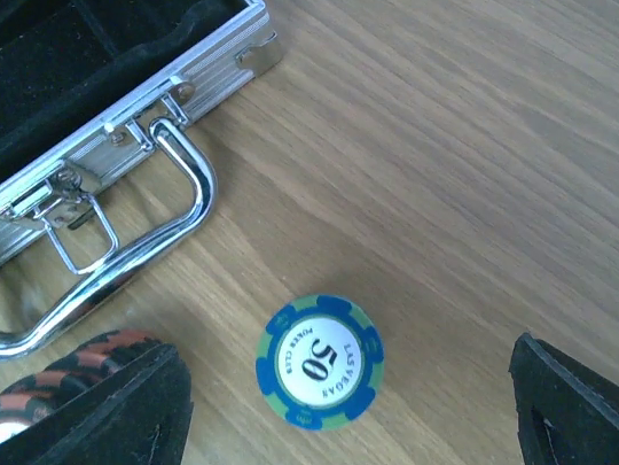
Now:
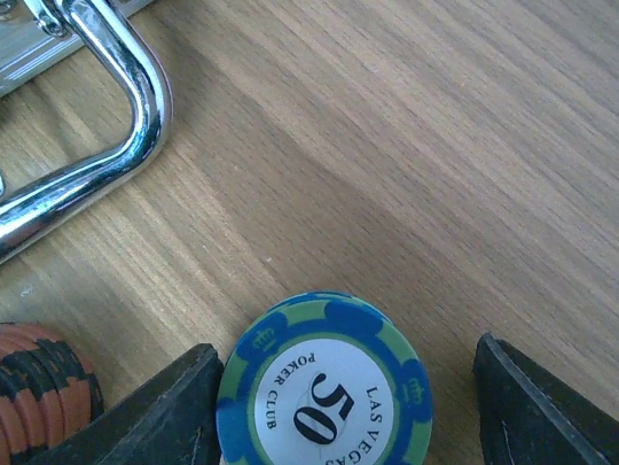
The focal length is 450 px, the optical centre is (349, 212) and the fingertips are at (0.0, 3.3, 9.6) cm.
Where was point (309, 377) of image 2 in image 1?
[310, 341]
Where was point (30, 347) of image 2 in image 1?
[129, 345]
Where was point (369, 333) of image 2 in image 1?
[344, 313]
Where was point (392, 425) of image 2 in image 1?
[360, 366]
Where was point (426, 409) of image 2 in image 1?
[380, 355]
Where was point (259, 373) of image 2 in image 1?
[280, 341]
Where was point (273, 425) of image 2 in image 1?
[290, 371]
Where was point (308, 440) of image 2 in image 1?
[311, 378]
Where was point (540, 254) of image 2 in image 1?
[457, 260]
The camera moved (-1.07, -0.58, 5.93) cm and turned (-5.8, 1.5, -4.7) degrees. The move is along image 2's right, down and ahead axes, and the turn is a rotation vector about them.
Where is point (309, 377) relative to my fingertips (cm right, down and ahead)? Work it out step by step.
Match in image 1: (310, 341)
Lens distortion: small
Without the rotation = (310, 341) rotated by (5.8, -1.5, 4.7) degrees = (291, 289)
Parallax in y = 289 − 377 = -88 px
Pixels from centre = 289 − 212 = 77 px
Depth = (focal length × move down − pixels from centre × move ahead) ÷ parallax = (450 × (-0.58) − 77 × 5.93) ÷ (-88) = (-261 − 456.61) ÷ (-88) = -717.61 ÷ (-88) = 8.2 cm
Right of the camera = (x − centre x) × depth ÷ focal length = (309 − 349) × 8.2 ÷ 450 = -0.7 cm
Down from the camera = (y − centre y) × depth ÷ focal length = (377 − 212) × 8.2 ÷ 450 = 3.0 cm
From the fingertips = (right, down, depth) − fingertips = (-0.7, 3.0, 8.2) − (0.0, 3.3, 9.6) = (-0.7, -0.3, -1.4) cm
Between the fingers? yes
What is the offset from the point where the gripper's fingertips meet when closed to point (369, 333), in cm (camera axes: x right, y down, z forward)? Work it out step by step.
Match in image 1: (344, 313)
Lens distortion: small
Without the rotation = (344, 313) rotated by (5.8, -1.5, 4.7) degrees = (326, 265)
Parallax in y = 265 − 333 = -68 px
Pixels from centre = 265 − 212 = 53 px
Depth = (focal length × move down − pixels from centre × move ahead) ÷ parallax = (450 × (-0.58) − 53 × 5.93) ÷ (-68) = (-261 − 314.29) ÷ (-68) = -575.29 ÷ (-68) = 8.5 cm
Right of the camera = (x − centre x) × depth ÷ focal length = (369 − 349) × 8.5 ÷ 450 = 0.4 cm
Down from the camera = (y − centre y) × depth ÷ focal length = (333 − 212) × 8.5 ÷ 450 = 2.3 cm
From the fingertips = (right, down, depth) − fingertips = (0.4, 2.3, 8.5) − (0.0, 3.3, 9.6) = (0.4, -1.0, -1.1) cm
Between the fingers? maybe
